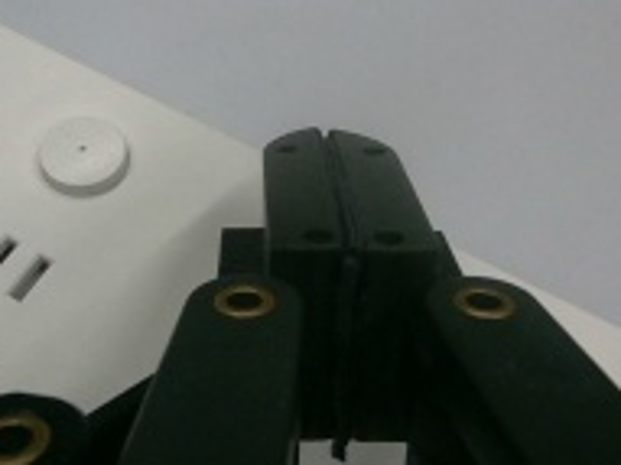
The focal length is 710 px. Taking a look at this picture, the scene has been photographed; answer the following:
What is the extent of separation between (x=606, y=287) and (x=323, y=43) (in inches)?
3.45

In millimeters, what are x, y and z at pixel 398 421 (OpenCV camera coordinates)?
(10, 23, 86)

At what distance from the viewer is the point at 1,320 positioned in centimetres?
10.0

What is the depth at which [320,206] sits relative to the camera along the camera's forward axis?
92 millimetres

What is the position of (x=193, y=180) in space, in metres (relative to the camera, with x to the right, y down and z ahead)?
(-0.019, -0.009, 0.116)

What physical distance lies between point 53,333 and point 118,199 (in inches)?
0.95

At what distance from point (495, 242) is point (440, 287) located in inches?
3.07

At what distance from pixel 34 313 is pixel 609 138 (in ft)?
0.450

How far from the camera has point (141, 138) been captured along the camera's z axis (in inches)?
4.69

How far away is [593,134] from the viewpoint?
0.566ft

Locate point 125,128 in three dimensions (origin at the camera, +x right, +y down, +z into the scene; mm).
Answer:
(-32, -18, 120)

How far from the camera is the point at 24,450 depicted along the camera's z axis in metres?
0.060

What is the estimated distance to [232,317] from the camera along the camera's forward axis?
0.240 ft

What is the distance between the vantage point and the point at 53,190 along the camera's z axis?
0.112 metres

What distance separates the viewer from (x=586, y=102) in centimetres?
17.8

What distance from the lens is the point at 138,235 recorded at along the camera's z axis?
0.110 meters

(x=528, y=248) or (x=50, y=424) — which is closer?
(x=50, y=424)

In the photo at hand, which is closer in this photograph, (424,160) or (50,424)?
(50,424)

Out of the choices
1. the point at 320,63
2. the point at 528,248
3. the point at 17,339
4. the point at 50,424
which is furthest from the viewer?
the point at 320,63

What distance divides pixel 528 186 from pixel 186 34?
0.090 m

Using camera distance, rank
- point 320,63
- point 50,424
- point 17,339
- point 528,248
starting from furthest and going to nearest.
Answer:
point 320,63
point 528,248
point 17,339
point 50,424

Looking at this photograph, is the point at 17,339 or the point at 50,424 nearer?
the point at 50,424

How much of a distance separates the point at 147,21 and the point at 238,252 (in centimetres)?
10.3
